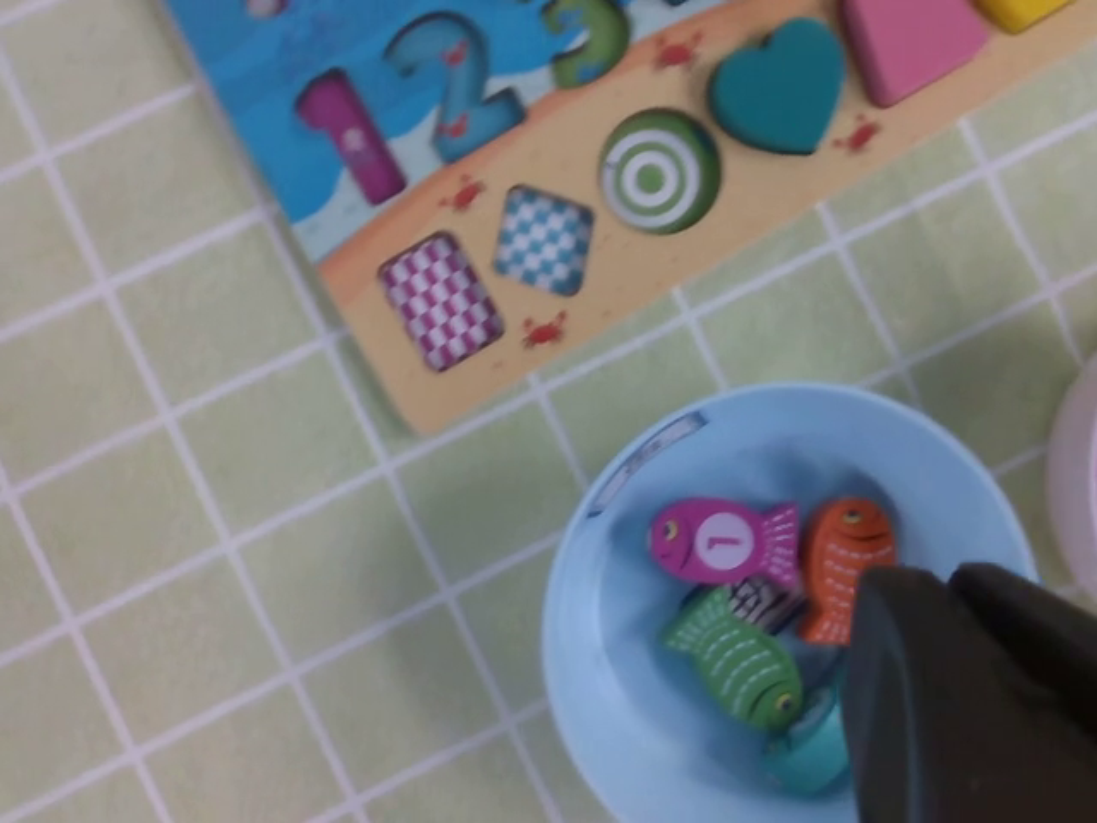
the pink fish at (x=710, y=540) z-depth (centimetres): 27.8
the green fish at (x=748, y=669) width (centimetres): 2.1
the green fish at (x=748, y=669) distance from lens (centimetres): 27.6
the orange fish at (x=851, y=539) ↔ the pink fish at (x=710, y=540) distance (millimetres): 38
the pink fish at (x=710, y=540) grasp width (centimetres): 2.2
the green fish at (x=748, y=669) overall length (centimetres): 4.1
